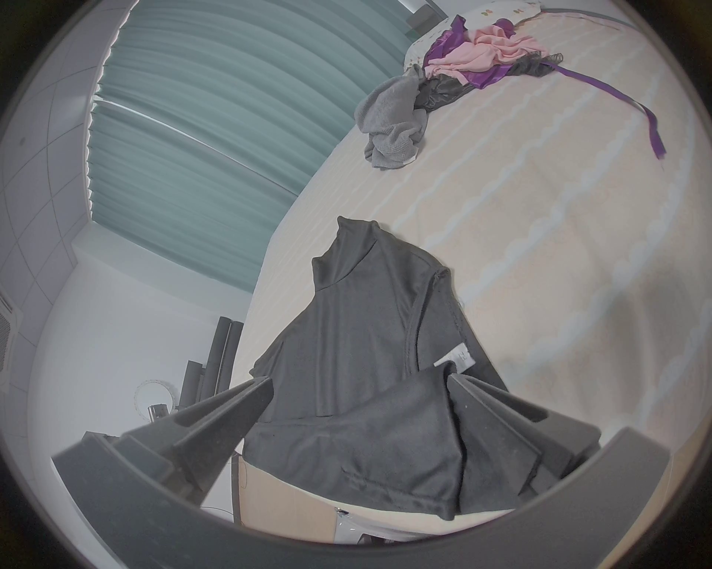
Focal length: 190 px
Q1. between the surface at (467, 202) and the surface at (518, 293) which is further from camera
A1. The surface at (467, 202)

Q2. Find the depth of the surface at (332, 115). Report lengths in centimetres. Round it.
A2. 113 cm

Q3. What's the depth to the surface at (478, 235) in centimetres? Round it.
A3. 17 cm

Q4. Less than 400 cm between the lens and the surface at (231, 285)? (yes/no)
A4. Yes

Q5. How far back is the surface at (259, 297) relative to the surface at (410, 166), as seen by the camera in centimetres? Round it.
A5. 61 cm

Q6. how far is it the surface at (410, 166) to the surface at (478, 235)
Report lengths in centimetres. Round it.
A6. 21 cm

Q7. Measure the straight-line distance from the surface at (259, 297) to the surface at (231, 285). Report lengths in centimetres. Round it.
A7. 197 cm

Q8. what's the real distance the surface at (518, 293) to the surface at (332, 115)
Report lengths in centimetres. Round it.
A8. 164 cm

